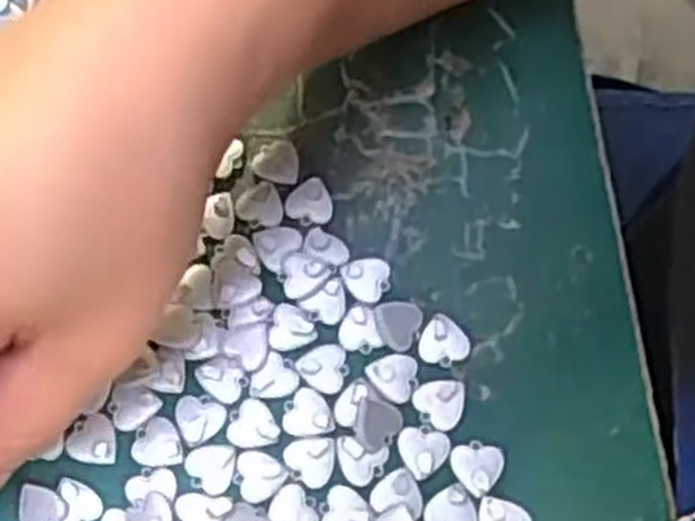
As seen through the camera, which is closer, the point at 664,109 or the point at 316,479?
the point at 316,479

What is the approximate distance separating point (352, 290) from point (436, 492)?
0.175 ft

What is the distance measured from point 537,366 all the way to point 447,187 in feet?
0.17

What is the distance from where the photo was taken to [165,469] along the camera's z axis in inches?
9.26

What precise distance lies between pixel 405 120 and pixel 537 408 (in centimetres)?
8.2

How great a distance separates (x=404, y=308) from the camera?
25.2 cm

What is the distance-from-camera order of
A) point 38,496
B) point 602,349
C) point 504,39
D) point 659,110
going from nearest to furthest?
point 38,496
point 602,349
point 504,39
point 659,110

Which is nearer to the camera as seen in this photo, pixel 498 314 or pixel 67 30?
pixel 67 30

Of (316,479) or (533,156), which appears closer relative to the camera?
(316,479)

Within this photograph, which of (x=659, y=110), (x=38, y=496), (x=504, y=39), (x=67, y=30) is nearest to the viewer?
(x=67, y=30)

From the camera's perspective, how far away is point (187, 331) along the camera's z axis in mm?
246

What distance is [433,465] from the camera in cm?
24.0

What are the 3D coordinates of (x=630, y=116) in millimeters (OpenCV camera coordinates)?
(121, -62, 459)

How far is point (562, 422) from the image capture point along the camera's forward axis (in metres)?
0.25

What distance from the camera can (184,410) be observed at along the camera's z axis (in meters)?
0.24

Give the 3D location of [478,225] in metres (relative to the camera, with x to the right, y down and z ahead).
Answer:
(0.033, -0.009, 0.265)

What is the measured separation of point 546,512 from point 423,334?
0.05 m

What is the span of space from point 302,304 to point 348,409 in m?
0.03

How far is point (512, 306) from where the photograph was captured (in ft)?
0.85

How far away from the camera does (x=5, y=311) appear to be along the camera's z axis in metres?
0.17

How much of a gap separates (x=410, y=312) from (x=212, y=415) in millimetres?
55

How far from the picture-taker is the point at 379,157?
27.0 centimetres

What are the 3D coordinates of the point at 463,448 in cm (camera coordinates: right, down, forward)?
(2.7, 4.5, 24.2)
